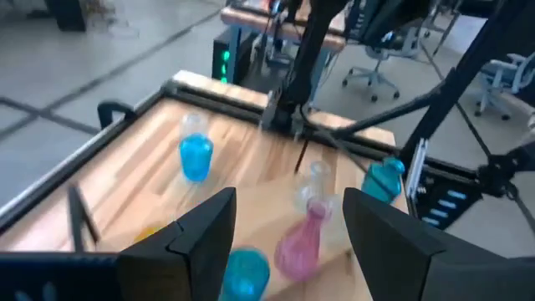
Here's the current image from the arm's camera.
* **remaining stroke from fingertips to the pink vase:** 23.5cm
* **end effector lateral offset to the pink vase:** right by 3.2cm
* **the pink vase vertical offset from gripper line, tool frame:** down by 21.5cm
